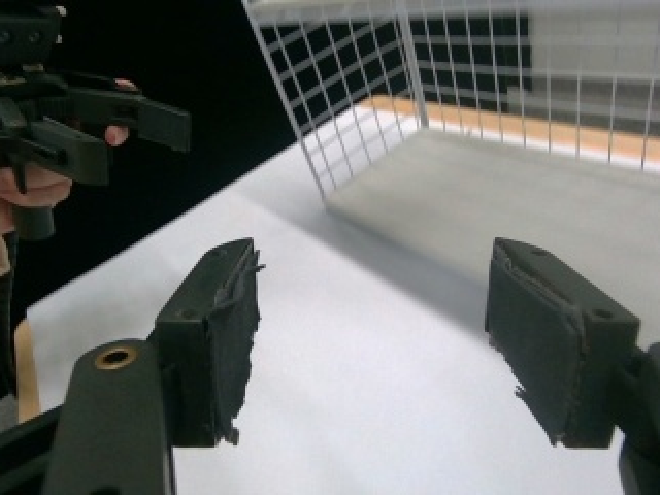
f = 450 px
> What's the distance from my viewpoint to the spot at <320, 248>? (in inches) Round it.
It's about 17 inches away.
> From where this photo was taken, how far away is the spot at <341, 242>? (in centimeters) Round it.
I'd say 42 centimeters.
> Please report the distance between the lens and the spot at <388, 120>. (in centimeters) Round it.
The spot at <388, 120> sits about 56 centimeters away.
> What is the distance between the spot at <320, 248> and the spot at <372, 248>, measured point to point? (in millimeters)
Close to 53 millimeters.
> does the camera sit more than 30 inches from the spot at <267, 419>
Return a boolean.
False
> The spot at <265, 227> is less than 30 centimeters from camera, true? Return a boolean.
False
